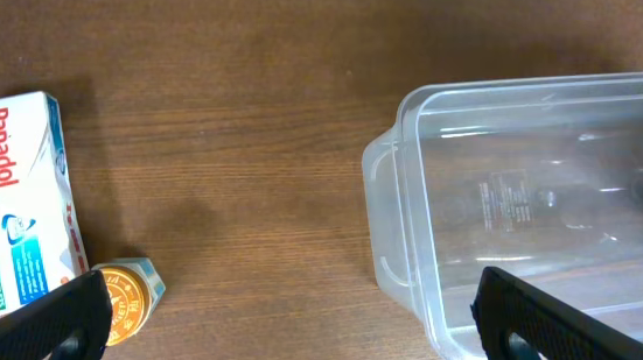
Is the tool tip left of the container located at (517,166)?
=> yes
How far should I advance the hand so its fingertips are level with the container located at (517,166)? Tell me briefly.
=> 7.6 inches forward.
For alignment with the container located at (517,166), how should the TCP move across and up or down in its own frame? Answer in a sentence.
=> You'd move 6.8 inches right and 2.6 inches down.
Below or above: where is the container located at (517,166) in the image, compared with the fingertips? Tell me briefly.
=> The container located at (517,166) appears above the fingertips in the image.
